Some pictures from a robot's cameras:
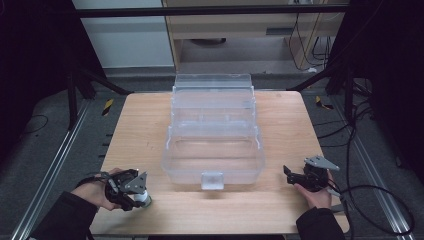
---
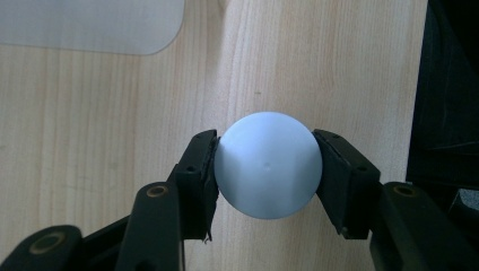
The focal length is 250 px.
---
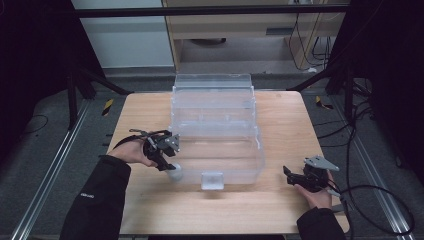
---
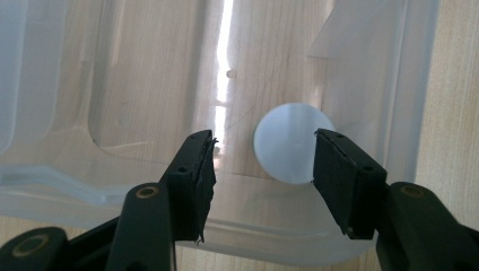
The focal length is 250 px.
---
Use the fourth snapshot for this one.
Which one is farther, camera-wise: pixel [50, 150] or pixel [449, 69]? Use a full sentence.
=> Of pixel [50, 150] and pixel [449, 69], the one with the larger depth is pixel [50, 150].
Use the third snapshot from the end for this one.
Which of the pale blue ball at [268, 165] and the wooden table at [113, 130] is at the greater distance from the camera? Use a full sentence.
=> Of the pale blue ball at [268, 165] and the wooden table at [113, 130], the more distant from the viewpoint is the wooden table.
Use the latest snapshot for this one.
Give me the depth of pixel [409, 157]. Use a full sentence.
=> Pixel [409, 157] is at a depth of 16.7 cm.
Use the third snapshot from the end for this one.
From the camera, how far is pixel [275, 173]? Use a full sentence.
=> In camera coordinates, pixel [275, 173] has a depth of 8.8 cm.
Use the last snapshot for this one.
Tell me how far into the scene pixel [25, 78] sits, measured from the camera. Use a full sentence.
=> Pixel [25, 78] appears at a camera distance of 19.4 cm.
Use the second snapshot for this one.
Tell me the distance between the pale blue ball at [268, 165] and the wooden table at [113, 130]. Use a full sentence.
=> The distance from the pale blue ball at [268, 165] to the wooden table at [113, 130] is 13.7 cm.
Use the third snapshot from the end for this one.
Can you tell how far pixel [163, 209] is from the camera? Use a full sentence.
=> Pixel [163, 209] has a depth from the camera of 6.2 cm.
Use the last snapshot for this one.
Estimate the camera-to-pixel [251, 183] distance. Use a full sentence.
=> Measured from the camera, pixel [251, 183] is 18.2 cm away.
